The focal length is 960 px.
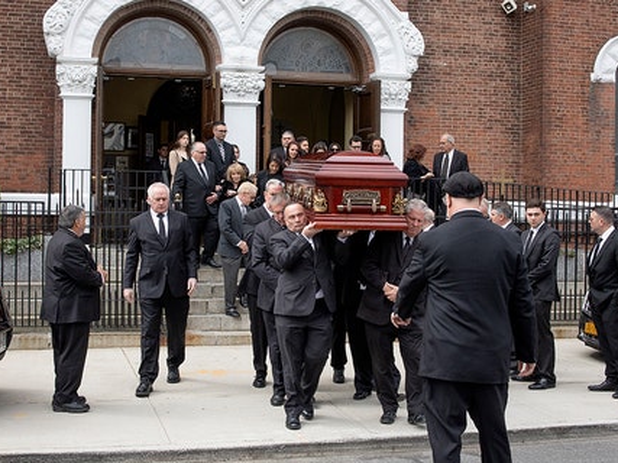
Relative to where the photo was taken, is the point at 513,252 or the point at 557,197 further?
the point at 557,197

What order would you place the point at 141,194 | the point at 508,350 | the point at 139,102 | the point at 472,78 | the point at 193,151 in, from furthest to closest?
1. the point at 139,102
2. the point at 472,78
3. the point at 141,194
4. the point at 193,151
5. the point at 508,350

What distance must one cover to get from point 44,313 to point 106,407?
3.53 ft

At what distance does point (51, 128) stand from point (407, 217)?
970 centimetres

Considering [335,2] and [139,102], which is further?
[139,102]

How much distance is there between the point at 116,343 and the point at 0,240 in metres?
2.88

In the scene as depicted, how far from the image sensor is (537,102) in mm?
18048

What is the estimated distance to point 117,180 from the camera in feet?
48.0

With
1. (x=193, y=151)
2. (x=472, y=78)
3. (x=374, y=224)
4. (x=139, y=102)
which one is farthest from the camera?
(x=139, y=102)

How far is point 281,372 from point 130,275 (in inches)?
69.2

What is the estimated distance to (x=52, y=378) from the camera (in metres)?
10.00

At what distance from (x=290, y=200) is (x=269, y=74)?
28.2 feet

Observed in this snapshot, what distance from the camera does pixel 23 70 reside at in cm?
1598

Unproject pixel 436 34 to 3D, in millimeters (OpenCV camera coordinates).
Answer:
(2361, -3664, 17955)

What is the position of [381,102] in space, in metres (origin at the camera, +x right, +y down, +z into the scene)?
(1.28, -2.30, 17.16)

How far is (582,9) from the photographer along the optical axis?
1801cm

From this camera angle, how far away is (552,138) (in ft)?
58.5

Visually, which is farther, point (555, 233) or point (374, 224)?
point (555, 233)

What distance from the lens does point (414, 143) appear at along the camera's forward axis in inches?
703

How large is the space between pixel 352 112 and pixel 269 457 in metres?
11.5

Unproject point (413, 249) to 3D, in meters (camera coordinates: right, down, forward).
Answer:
(0.88, 0.15, 8.13)

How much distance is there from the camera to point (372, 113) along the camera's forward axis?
56.8 ft

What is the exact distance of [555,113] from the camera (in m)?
17.9
